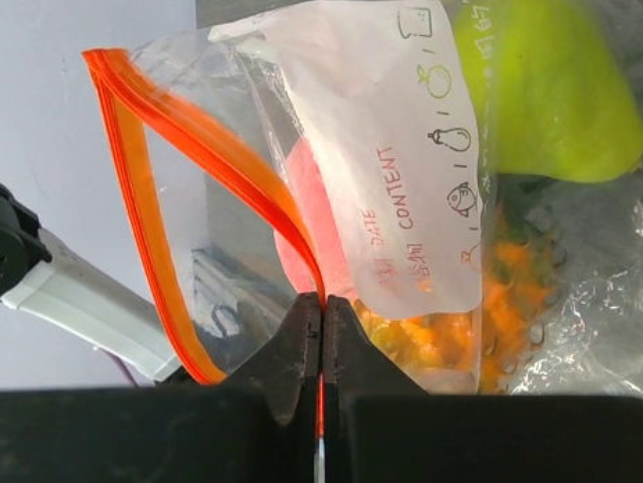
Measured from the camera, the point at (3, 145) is 738 mm away.
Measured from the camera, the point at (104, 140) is 801 mm away.
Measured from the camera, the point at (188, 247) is 919 mm away.
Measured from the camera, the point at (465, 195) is 181 mm away.
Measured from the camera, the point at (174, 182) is 870 mm away.
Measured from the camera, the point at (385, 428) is 41 mm away.
